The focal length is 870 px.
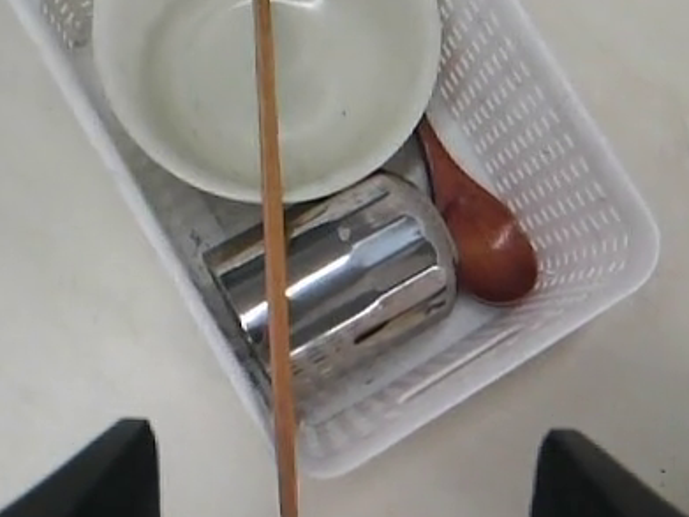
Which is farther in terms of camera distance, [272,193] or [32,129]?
[32,129]

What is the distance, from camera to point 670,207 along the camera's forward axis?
1.281ft

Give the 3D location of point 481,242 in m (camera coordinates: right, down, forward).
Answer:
(0.056, -0.006, 0.353)

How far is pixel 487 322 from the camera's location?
368 millimetres

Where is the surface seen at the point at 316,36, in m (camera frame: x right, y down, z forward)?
(-0.012, -0.095, 0.375)

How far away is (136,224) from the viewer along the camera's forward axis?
0.36 metres

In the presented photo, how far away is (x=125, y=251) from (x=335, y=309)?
10.7 cm

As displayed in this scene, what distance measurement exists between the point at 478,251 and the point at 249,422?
0.12 m

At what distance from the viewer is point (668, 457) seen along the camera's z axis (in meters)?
0.37

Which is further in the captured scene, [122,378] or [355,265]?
[122,378]

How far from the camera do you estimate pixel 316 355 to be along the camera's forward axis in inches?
12.06

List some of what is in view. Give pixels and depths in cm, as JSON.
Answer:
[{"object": "pale bowl", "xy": [325, 53], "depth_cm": 37.5}, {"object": "steel cup", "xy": [328, 277], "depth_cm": 30.5}, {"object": "brown wooden spoon", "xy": [478, 233], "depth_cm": 35.4}]

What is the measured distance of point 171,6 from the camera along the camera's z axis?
0.35 metres

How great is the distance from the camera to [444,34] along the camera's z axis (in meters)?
0.36

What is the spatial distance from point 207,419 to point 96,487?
266 mm

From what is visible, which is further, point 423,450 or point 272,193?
point 423,450

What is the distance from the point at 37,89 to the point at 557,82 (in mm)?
214

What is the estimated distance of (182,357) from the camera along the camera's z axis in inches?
14.06
